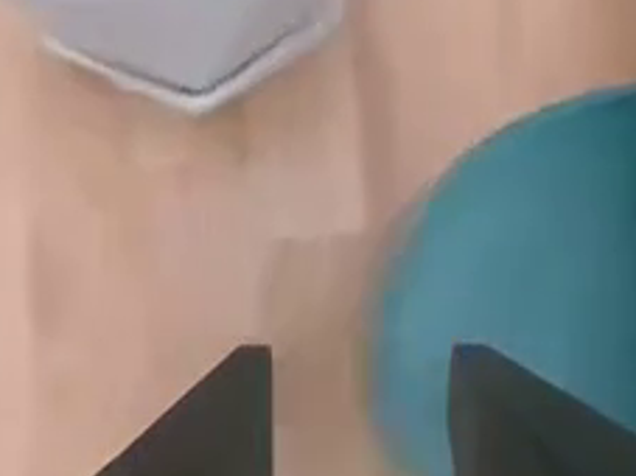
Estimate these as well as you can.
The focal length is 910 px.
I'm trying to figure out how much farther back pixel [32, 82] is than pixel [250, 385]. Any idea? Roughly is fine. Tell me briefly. by 285 mm
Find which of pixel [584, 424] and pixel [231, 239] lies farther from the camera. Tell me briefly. Pixel [231, 239] is more distant.
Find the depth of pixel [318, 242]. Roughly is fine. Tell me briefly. Looks like 370 mm.
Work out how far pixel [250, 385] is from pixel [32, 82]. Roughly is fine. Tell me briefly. The distance is about 317 mm.
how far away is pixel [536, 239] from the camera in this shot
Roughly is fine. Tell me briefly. The depth is 194 mm.
